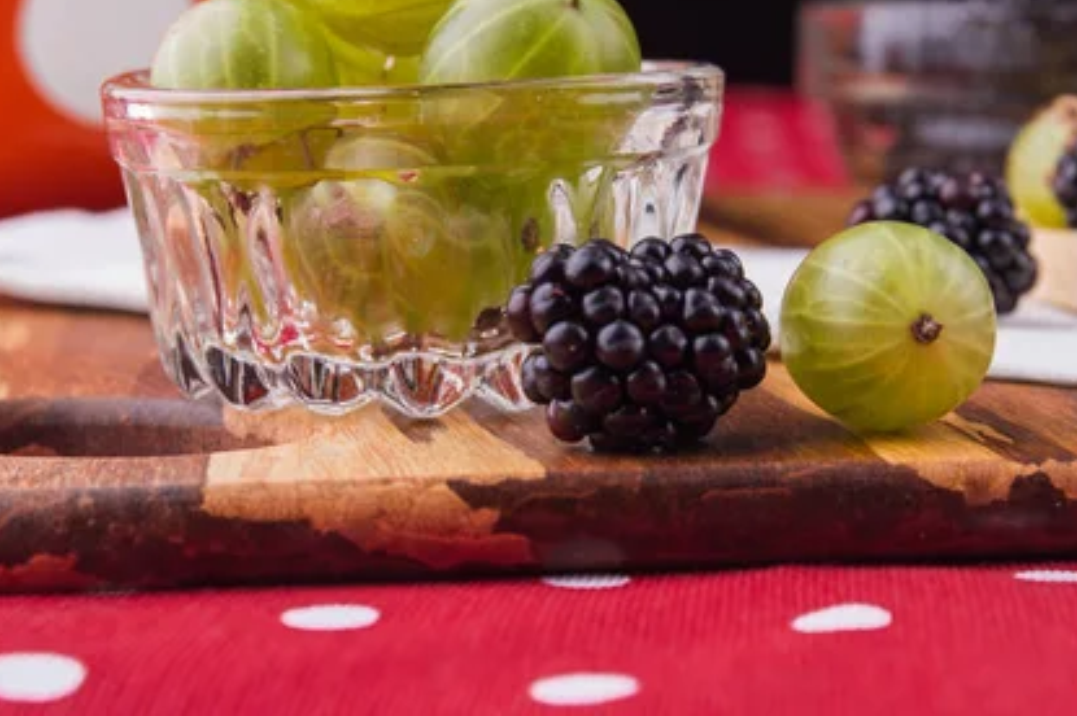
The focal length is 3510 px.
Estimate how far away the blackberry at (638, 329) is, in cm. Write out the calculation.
Edge pixels: (508, 325), (770, 325)
Real size ≈ 2.4 cm
Size in pixels = 770 - 508 = 262 px
Depth = focal length × real size / size in pixels = 3510 × 2.4 / 262 = 32.2 cm
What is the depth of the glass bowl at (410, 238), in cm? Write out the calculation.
Edge pixels: (108, 141), (719, 129)
Real size ≈ 6.0 cm
Size in pixels = √((719 - 108)² + (141 - 129)²) = 611 px
Depth = focal length × real size / size in pixels = 3510 × 6.0 / 611 = 34.5 cm
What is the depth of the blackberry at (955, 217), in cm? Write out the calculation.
Edge pixels: (875, 187), (1036, 284)
Real size ≈ 2.1 cm
Size in pixels = √((1036 - 875)² + (284 - 187)²) = 188 px
Depth = focal length × real size / size in pixels = 3510 × 2.1 / 188 = 39.2 cm
